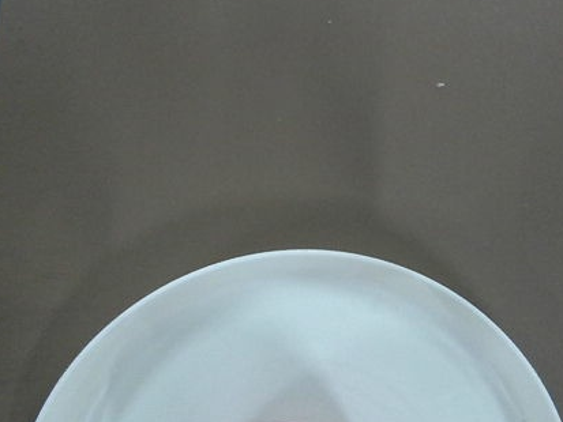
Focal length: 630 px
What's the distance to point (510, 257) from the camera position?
222 millimeters.
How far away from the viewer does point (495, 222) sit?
222 millimeters.
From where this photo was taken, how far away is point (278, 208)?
224 millimeters.
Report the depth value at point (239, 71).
221 millimeters.
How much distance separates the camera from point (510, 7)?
216 millimeters.
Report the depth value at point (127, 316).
208 millimeters.
